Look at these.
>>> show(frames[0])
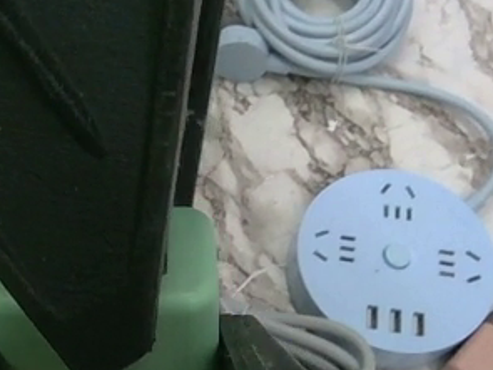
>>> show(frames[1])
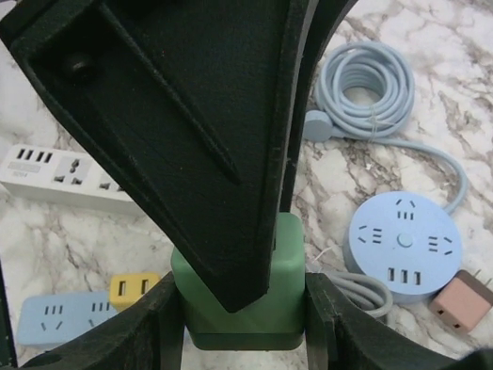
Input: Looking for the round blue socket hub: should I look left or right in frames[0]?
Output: right
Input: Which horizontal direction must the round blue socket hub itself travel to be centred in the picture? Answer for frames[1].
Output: left
